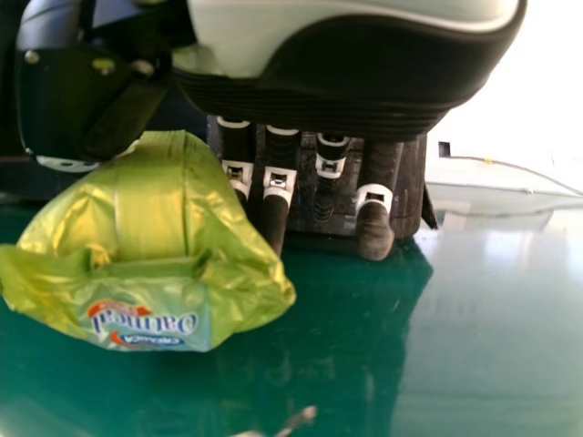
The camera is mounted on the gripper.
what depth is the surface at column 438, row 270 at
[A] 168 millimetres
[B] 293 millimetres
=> A
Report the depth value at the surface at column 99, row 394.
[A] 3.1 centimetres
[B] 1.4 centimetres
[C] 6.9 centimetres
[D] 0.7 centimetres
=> C
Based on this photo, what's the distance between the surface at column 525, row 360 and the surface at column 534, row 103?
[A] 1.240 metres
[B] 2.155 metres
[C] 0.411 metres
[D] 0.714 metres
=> D
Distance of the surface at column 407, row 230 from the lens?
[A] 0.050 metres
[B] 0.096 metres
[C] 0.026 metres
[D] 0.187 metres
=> D
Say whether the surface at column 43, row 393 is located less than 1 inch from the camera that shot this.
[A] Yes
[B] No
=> B
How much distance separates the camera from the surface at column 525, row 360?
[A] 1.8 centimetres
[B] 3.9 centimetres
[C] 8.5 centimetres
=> C
